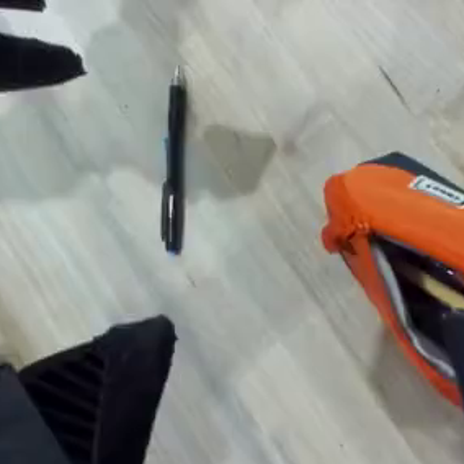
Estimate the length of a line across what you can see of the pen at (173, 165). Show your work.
Actual size ≈ 14.2 cm
Edges: (172, 252), (175, 71)
Apparent size = √((175 - 172)² + (252 - 71)²) = 181 px
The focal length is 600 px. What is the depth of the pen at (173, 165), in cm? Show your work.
Depth = focal length × actual size / apparent size = 600 × 14.2 / 181 = 47.1 cm
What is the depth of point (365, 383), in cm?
43.1
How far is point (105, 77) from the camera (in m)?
0.49
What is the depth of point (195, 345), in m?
0.48
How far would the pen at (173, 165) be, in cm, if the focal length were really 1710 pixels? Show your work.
Depth = focal length × actual size / apparent size = 1710 × 14.2 / 181 = 134.2 cm
